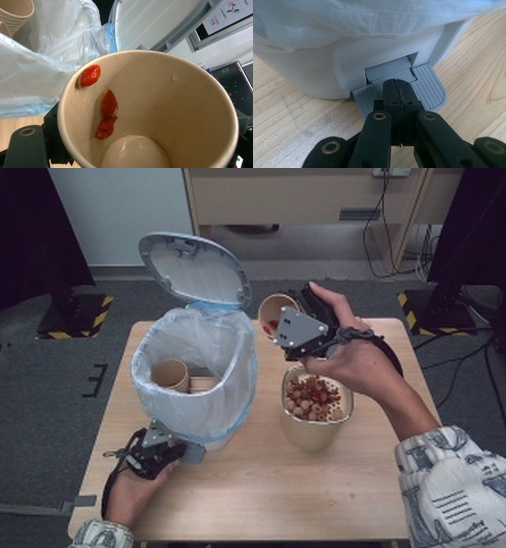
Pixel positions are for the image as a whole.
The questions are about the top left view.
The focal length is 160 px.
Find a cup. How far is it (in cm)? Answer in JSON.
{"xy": [174, 109], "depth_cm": 11.2}
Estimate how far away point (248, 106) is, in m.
1.43
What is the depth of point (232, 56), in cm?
137.8
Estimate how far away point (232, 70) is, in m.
1.54
